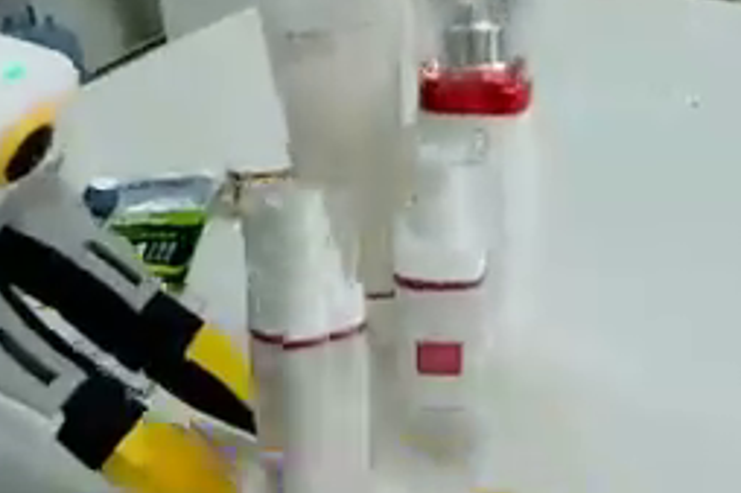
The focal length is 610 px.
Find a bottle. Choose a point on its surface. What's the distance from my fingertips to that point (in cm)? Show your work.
Where the fingertips would meet: pixel (375, 481), depth ≈ 12.8 cm
Bottle: pixel (441, 281), depth ≈ 17.6 cm
Forward = object depth - fingertip depth = 17.6 - 12.8 = 4.8 cm
Right of the fingertips ≈ 2.3 cm
Down from the fingertips ≈ -4.1 cm
Total distance = √(forward² + right² + down²) = √(4.8² + 2.3² + (-4.1)²) = 6.7 cm
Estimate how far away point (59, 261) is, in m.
0.210
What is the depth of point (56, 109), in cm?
16.9
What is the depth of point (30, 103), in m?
0.157
